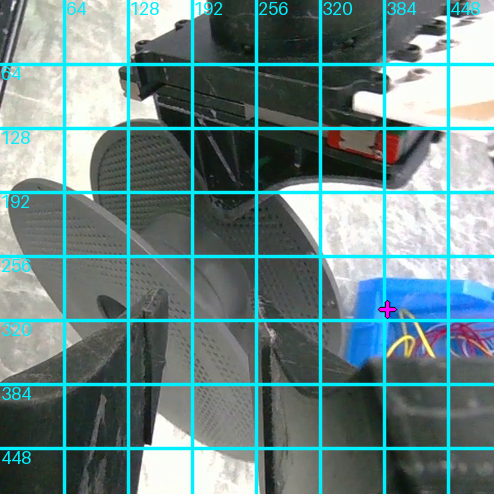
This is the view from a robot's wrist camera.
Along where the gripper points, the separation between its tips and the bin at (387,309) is 12 cm.
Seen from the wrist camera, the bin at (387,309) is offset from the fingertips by 14 cm to the right.
